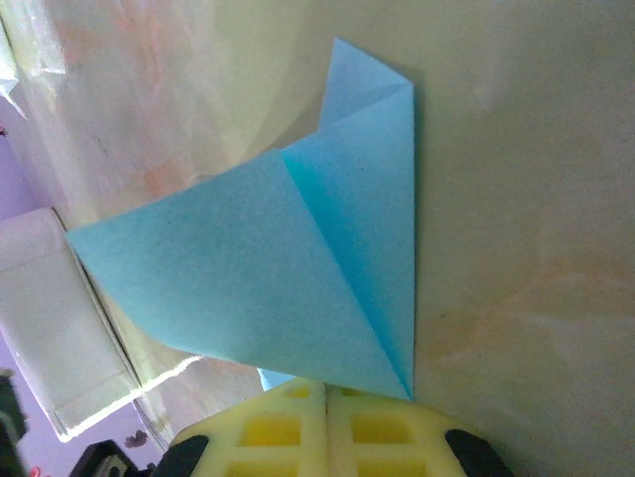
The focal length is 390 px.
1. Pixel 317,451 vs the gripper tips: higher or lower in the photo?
lower
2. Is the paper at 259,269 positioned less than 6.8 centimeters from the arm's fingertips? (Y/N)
Y
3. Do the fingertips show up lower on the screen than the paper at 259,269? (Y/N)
Y
